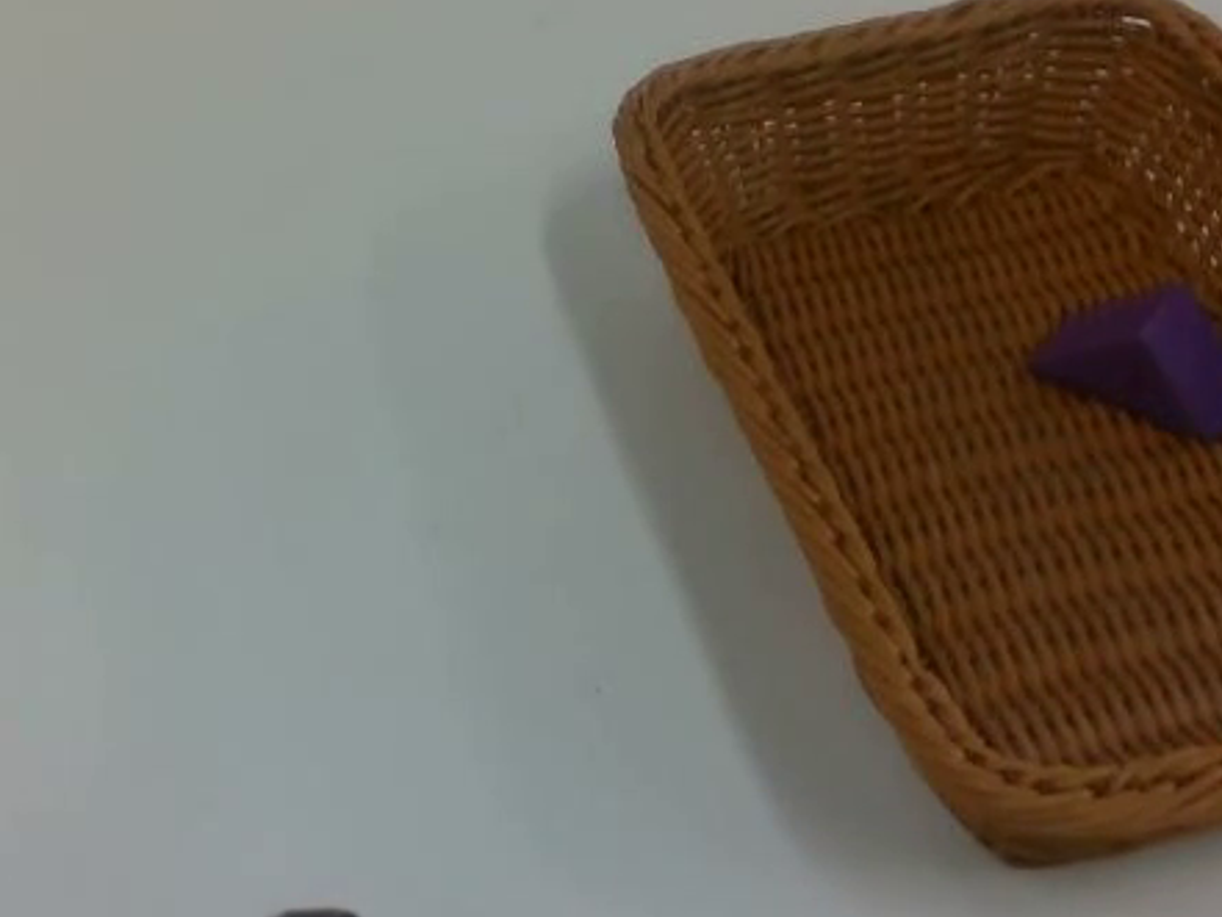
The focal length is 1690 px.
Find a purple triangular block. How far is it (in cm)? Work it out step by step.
Pixel: (1145, 353)
Endpoints: (1126, 409), (1177, 283)
Apparent size = sqrt((1177 - 1126)^2 + (409 - 283)^2) = 136 px
Actual size ≈ 3.9 cm
Distance from the camera = focal length * actual size / apparent size = 1690 * 3.9 / 136 = 48.5 cm
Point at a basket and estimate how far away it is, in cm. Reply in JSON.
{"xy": [879, 203], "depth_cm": 58.6}
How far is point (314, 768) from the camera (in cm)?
45.8
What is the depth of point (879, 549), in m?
0.493
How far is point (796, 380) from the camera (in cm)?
54.1
